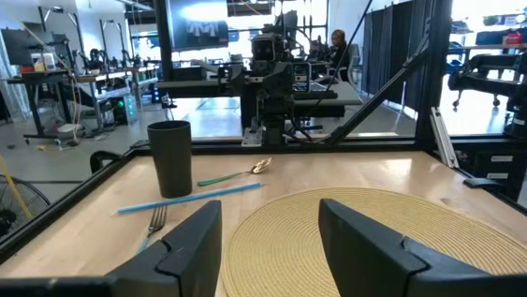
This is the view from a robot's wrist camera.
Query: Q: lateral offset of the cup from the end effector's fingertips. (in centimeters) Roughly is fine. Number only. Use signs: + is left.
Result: 13
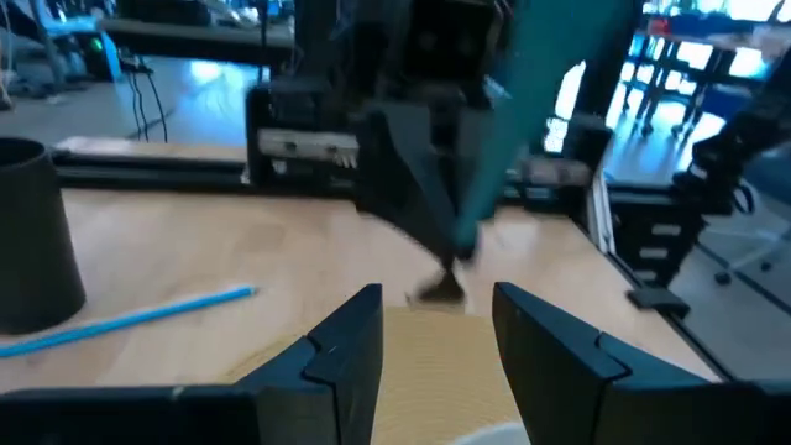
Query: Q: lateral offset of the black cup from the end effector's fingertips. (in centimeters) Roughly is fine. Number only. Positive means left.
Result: 26
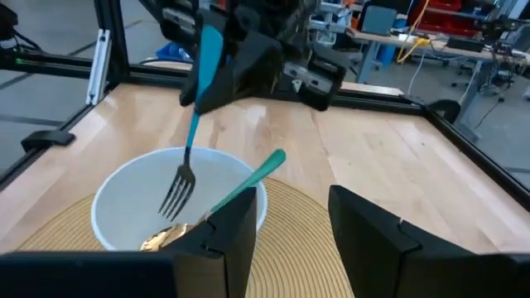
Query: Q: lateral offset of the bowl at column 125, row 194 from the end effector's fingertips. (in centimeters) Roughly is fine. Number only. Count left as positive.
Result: 15
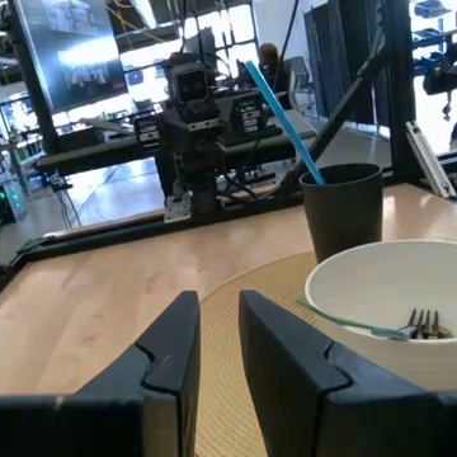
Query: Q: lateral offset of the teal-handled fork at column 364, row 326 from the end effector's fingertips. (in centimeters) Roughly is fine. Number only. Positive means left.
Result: -12
